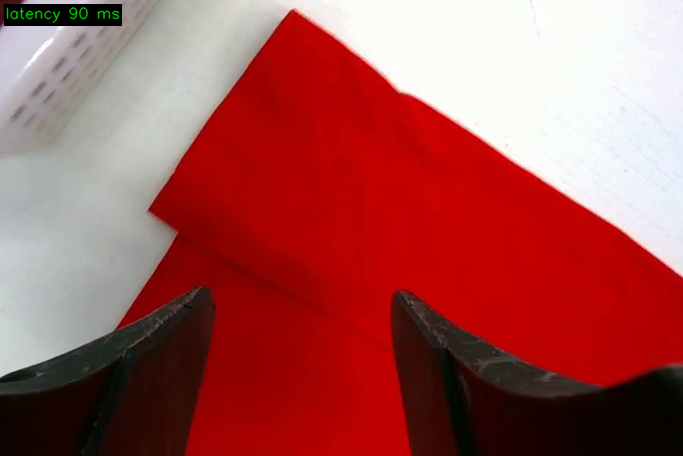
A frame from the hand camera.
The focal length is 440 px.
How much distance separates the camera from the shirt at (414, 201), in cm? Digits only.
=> 22.8
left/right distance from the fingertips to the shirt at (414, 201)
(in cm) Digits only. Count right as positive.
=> 5.6
